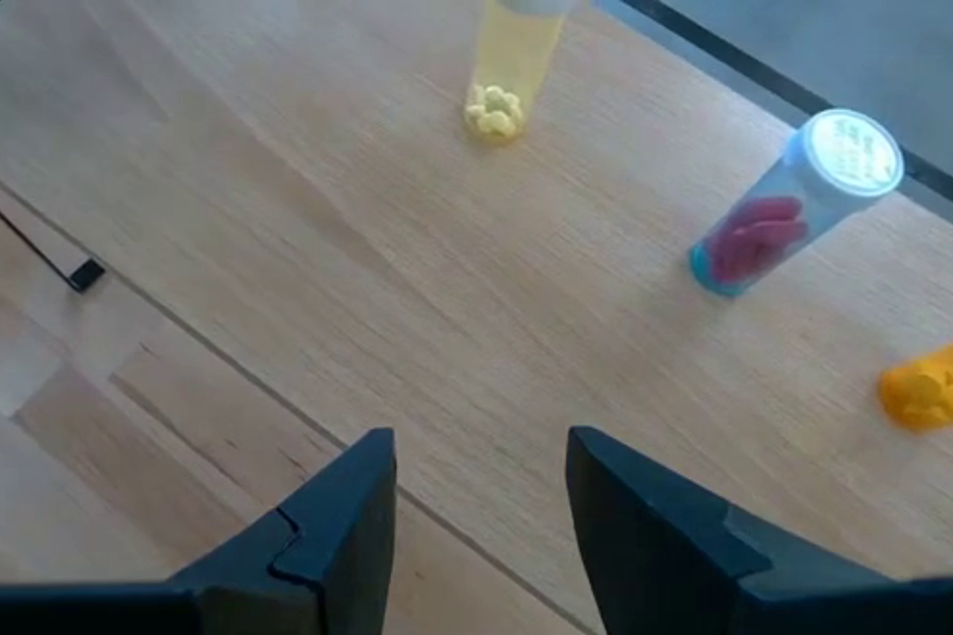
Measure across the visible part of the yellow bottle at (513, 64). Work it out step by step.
Real span ≈ 2.3 cm
Endpoints: (476, 50), (544, 77)
Apparent span = √((544 − 476)² + (77 − 50)²) = 73 px
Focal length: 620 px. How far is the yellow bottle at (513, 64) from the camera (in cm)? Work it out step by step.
Depth = focal length × real span / apparent span = 620 × 2.3 / 73 = 19.5 cm
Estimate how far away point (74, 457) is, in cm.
30.7
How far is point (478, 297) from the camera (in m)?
0.197
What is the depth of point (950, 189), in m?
1.564
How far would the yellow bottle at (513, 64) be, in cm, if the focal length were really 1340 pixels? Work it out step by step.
Depth = focal length × real span / apparent span = 1340 × 2.3 / 73 = 42.2 cm
